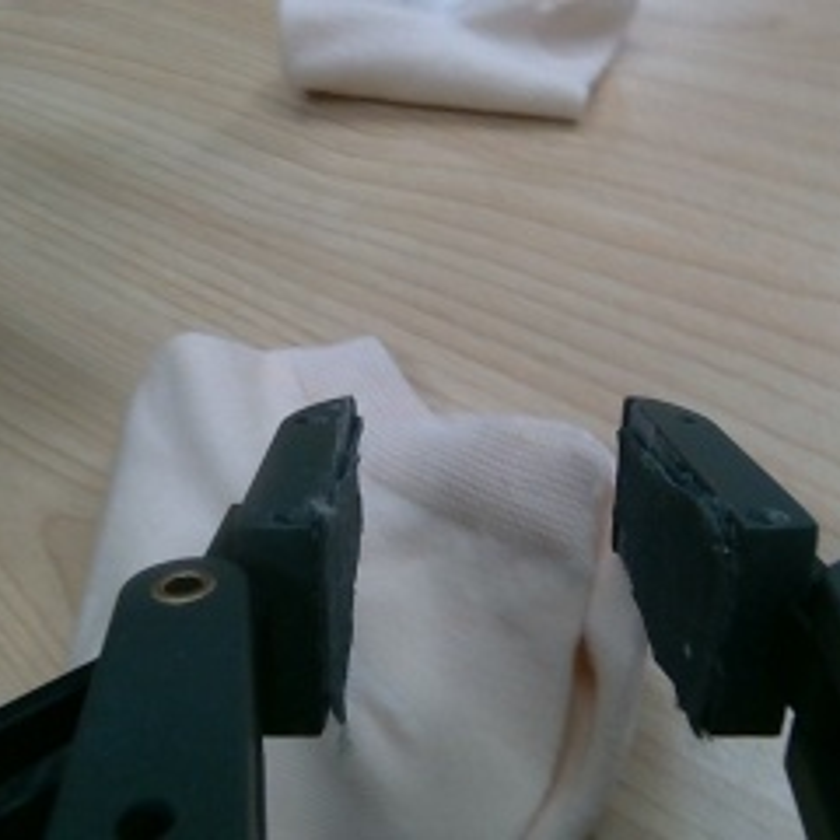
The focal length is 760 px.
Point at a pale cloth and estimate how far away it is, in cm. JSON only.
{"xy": [509, 57], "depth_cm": 19.7}
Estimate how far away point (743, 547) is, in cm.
7.0
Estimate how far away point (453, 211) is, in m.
0.183
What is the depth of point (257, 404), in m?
0.136
